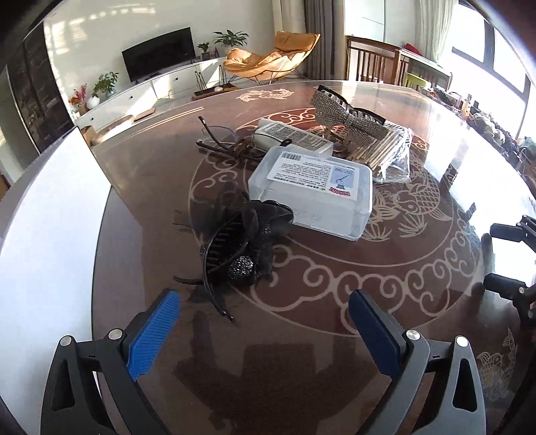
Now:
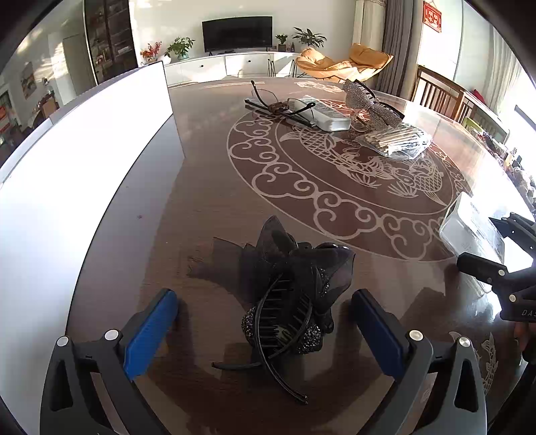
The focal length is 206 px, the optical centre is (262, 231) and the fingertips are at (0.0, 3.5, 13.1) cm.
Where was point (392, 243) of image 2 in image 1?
[421, 307]
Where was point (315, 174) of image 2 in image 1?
[322, 251]
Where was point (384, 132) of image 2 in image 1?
[368, 147]
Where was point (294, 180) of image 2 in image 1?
[301, 270]
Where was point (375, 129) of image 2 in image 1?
[357, 144]
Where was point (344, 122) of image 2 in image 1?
[328, 151]
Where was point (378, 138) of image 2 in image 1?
[366, 158]
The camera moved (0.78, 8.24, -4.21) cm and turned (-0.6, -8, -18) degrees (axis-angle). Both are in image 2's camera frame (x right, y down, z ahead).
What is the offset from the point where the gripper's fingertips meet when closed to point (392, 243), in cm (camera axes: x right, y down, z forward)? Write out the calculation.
Same point in image 1: (421, 307)
Lens distortion: too large to triangulate
Depth by eye ≈ 13.9 cm
Right of the camera ≈ 10.2 cm
Down from the camera ≈ 1.0 cm
From the fingertips = (right, down, depth) − fingertips = (10.2, 1.0, 13.9) − (0.0, 3.5, 13.1) = (10.2, -2.5, 0.8) cm
Between the fingers? no
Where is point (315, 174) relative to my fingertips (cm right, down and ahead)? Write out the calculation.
Same point in image 1: (322, 251)
Lens distortion: small
Corrected for the turn = (322, 251) rotated by (0.6, 8, 18) degrees = (345, 273)
Parallax in y = 273 − 174 = 99 px
Pixels from centre = 273 − 231 = 42 px
Depth = (focal length × move down − pixels from centre × move ahead) / parallax = (206 × 8.24 − 42 × (-4.21)) / 99 = (1697.44 − (-176.82)) / 99 = 1874.26 / 99 = 18.9 cm
Right of the camera ≈ 5.1 cm
Down from the camera ≈ -5.6 cm
From the fingertips = (right, down, depth) − fingertips = (5.1, -5.6, 18.9) − (0.0, 3.5, 13.1) = (5.1, -9.1, 5.8) cm
Between the fingers? no
